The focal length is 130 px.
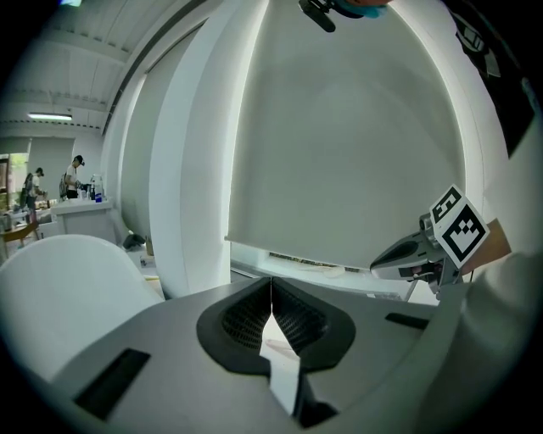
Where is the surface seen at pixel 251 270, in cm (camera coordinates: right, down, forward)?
(-12.3, 31.7, 72.0)

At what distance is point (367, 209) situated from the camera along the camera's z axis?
0.284 meters

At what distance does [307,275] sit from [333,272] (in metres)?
0.207

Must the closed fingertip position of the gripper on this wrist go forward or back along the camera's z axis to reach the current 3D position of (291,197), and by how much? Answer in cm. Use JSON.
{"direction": "forward", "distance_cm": 23.8}

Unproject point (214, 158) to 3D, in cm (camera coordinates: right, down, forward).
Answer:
(-17.0, -17.4, 33.7)

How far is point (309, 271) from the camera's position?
85.5 cm

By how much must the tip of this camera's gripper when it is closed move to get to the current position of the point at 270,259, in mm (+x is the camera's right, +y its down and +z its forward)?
(-24, 278, 857)

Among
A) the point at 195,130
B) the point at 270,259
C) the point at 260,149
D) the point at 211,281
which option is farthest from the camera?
the point at 270,259

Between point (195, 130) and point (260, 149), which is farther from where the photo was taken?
point (260, 149)

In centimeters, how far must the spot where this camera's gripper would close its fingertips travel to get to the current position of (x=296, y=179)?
27.9

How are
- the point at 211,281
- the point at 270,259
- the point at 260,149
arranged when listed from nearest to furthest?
the point at 260,149
the point at 211,281
the point at 270,259

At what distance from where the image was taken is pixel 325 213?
1.066ft

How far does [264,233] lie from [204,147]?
0.998 ft

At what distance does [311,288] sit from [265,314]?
4.5 centimetres

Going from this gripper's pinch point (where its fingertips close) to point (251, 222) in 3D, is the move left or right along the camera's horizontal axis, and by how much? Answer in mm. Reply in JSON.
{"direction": "left", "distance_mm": 74}

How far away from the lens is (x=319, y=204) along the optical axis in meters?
0.326

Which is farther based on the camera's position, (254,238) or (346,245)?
(254,238)

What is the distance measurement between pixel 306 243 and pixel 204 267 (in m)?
0.331

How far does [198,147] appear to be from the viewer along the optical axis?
0.285 m

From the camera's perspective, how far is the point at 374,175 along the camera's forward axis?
0.864 ft

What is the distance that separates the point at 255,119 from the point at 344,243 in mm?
456

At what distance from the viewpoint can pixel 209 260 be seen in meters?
0.395

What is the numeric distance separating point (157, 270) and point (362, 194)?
0.718 m

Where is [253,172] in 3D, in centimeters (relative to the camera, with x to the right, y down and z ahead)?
(-5.7, -13.6, 37.2)

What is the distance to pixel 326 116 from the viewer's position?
0.276 metres

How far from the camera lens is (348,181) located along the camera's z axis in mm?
290

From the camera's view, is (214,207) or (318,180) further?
(214,207)
